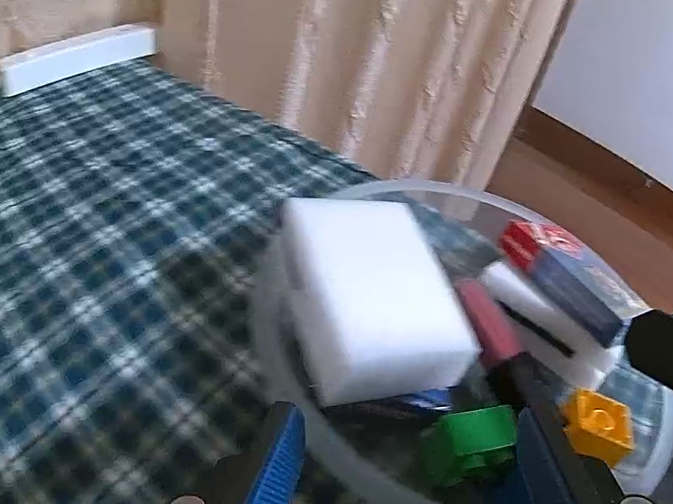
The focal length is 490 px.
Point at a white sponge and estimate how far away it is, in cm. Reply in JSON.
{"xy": [382, 326], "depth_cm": 17.5}
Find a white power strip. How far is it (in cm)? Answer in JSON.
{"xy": [45, 64], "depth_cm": 32.9}
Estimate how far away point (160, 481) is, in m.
0.16
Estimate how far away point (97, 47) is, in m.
0.37
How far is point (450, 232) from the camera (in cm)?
33.1
